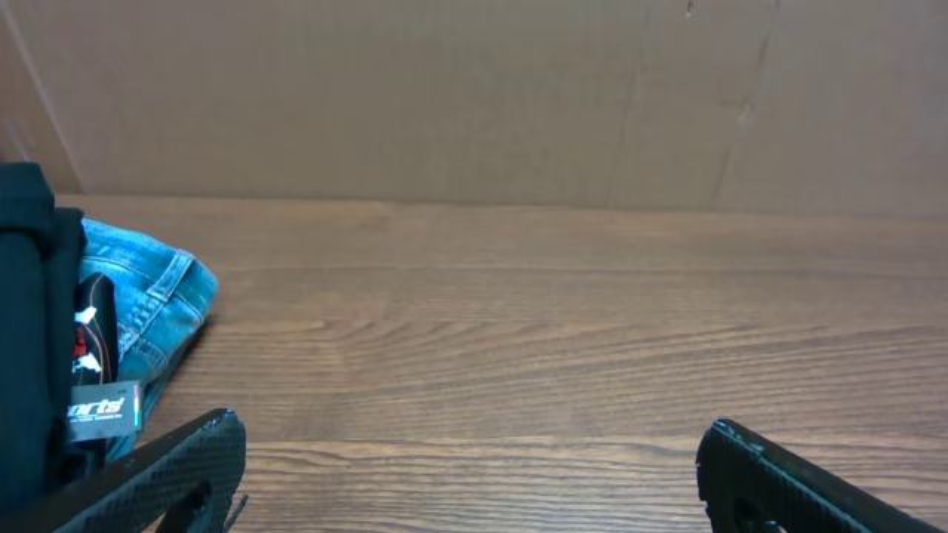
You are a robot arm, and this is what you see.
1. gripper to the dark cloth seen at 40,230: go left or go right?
left
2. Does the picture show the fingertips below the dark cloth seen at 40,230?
yes
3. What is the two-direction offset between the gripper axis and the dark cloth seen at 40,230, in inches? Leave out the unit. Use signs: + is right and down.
(-9.0, 0.8)
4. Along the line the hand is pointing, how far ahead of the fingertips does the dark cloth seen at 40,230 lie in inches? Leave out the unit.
6.4
